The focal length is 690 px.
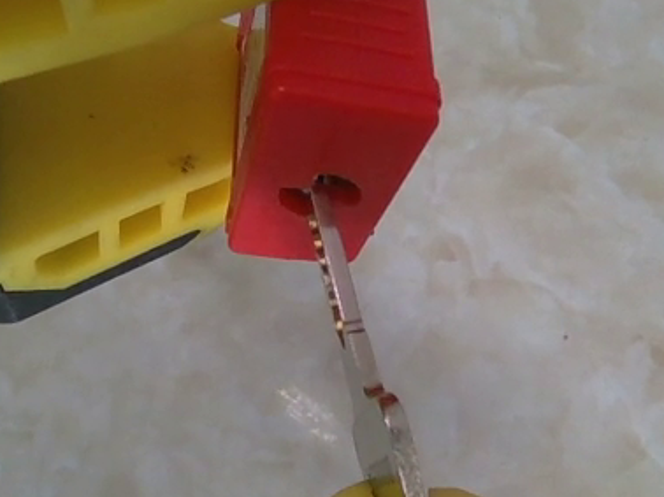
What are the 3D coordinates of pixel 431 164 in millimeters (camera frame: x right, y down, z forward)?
(46, -38, 315)

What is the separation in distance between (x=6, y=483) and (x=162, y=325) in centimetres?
9.0

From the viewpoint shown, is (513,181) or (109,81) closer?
(109,81)

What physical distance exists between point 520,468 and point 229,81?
188mm

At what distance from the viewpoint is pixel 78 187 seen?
0.346ft

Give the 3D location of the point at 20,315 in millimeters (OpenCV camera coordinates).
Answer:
(-50, 11, 117)

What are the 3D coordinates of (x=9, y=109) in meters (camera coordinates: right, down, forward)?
(-0.048, -0.021, 0.108)

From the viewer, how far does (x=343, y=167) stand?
8.7 centimetres

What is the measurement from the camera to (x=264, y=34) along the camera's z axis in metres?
0.08

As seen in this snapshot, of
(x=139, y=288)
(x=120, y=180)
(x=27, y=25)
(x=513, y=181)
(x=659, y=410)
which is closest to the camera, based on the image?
(x=27, y=25)

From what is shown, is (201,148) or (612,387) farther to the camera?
(612,387)

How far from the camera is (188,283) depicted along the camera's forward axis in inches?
12.54

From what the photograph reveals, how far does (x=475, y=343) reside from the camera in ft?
0.89

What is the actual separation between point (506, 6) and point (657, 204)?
0.438ft

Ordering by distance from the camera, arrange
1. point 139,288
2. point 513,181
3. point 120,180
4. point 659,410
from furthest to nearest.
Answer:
point 139,288 > point 513,181 > point 659,410 > point 120,180

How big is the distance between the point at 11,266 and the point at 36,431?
0.758 feet

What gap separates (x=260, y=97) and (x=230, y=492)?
22.5 cm

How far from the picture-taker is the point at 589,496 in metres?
0.23

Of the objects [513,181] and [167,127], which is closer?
[167,127]

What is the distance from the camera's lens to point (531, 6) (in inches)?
13.47

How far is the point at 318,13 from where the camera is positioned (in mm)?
80

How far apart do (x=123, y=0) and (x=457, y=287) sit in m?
0.23

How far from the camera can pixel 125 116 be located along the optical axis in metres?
0.11
